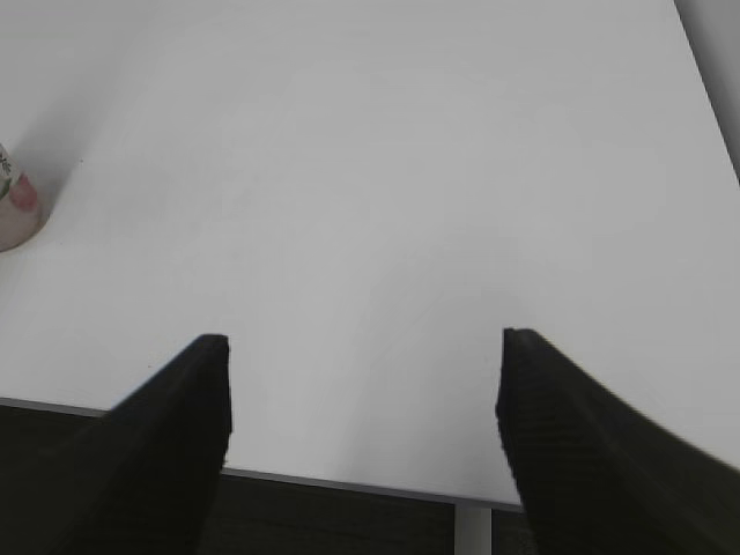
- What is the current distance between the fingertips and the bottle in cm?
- approximately 36.1 cm
